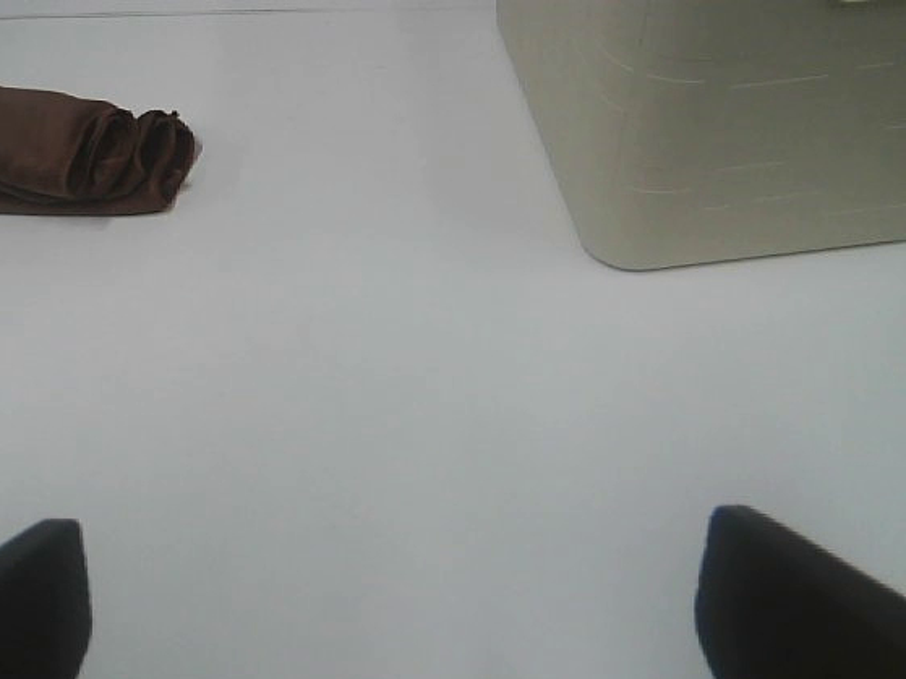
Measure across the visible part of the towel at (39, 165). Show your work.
Real span ≈ 8.0 cm
Opposite edges: (38, 213), (43, 91)
Apparent span = √((43 − 38)² + (213 − 91)²) = 122 px
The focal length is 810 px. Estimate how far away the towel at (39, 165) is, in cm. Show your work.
Distance = focal length × real span ÷ apparent span = 810 × 8.0 ÷ 122 = 53.1 cm
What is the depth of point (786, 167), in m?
0.39
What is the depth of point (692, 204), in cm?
41.1
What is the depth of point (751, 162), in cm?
38.7
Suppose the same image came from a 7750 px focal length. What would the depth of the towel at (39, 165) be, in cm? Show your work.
Distance = focal length × real span ÷ apparent span = 7750 × 8.0 ÷ 122 = 508.2 cm
